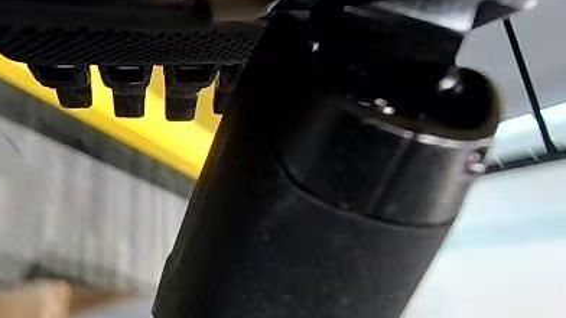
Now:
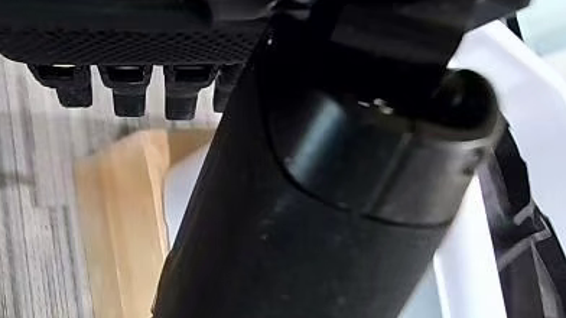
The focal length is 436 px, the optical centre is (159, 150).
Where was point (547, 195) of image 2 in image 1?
out of view
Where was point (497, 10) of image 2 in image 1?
on the gripper
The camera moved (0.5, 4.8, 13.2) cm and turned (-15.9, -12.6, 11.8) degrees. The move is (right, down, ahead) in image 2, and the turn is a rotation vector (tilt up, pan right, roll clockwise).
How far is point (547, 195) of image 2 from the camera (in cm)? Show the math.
In image 1: out of view, so can't triangulate
Depth by eye ≈ 51.7 cm
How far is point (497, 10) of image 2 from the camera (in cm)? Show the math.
In image 1: it moves with the camera, so can't triangulate
Depth by eye ≈ 5.6 cm
